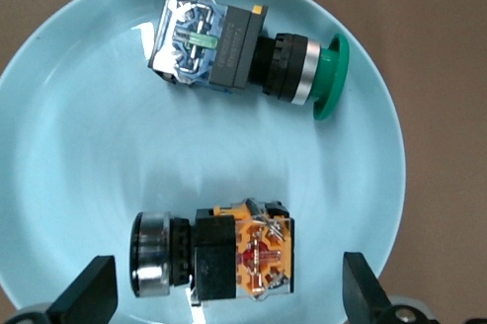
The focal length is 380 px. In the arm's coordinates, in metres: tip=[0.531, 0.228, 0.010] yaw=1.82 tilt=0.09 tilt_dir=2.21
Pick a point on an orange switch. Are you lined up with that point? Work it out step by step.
Orange switch: at (214, 255)
Where the gripper would land: (232, 261)
Offset right in the image ≈ -0.007 m
Offset up in the image ≈ 0.007 m
Image right, in the arm's axes = (cos(yaw), sin(yaw)) = (cos(1.82), sin(1.82)) = (-0.247, 0.969)
Image up, in the arm's axes = (-sin(yaw), cos(yaw)) = (-0.969, -0.247)
Move = offset right · image right + offset up · image up = -0.007 · (-0.247, 0.969) + 0.007 · (-0.969, -0.247) = (-0.005, -0.009) m
Goal = tip + move = (0.531, 0.228) + (-0.005, -0.009) = (0.526, 0.219) m
Length of the move = √((-0.005)² + (-0.009)²) = 0.010 m
Lined up (within 0.02 m)? 0.010 < 0.02, so yes
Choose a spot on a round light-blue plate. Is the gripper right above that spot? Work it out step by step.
Round light-blue plate: at (46, 162)
Where the gripper would land: (232, 261)
Offset right in the image ≈ -0.083 m
Offset up in the image ≈ 0.043 m
Image right, in the arm's axes = (cos(yaw), sin(yaw)) = (cos(1.82), sin(1.82)) = (-0.247, 0.969)
Image up, in the arm's axes = (-sin(yaw), cos(yaw)) = (-0.969, -0.247)
Move = offset right · image right + offset up · image up = -0.083 · (-0.247, 0.969) + 0.043 · (-0.969, -0.247) = (-0.021, -0.091) m
Goal = tip + move = (0.531, 0.228) + (-0.021, -0.091) = (0.510, 0.137) m
Length of the move = √((-0.021)² + (-0.091)²) = 0.093 m
Lined up (within 0.02 m)? 0.093 ≥ 0.02, so no
